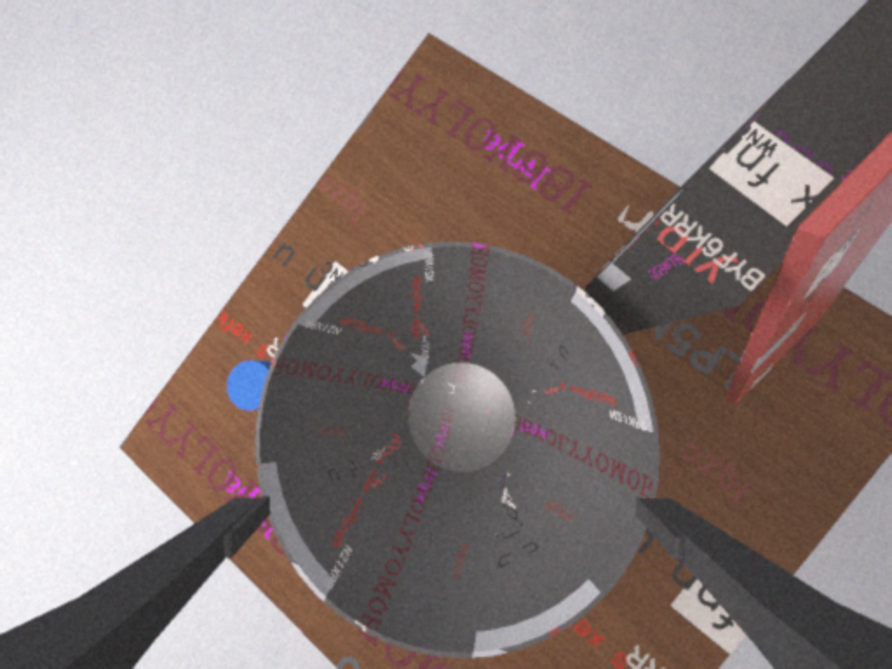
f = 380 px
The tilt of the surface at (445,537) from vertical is 37 deg.
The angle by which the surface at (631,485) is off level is 67 deg.
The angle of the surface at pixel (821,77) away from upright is 90 deg.
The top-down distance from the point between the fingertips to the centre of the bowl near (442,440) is 1.4 centimeters.
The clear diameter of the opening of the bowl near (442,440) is 18.2 centimeters.
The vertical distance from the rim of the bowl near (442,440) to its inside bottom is 8.3 centimeters.
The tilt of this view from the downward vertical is 9 deg.
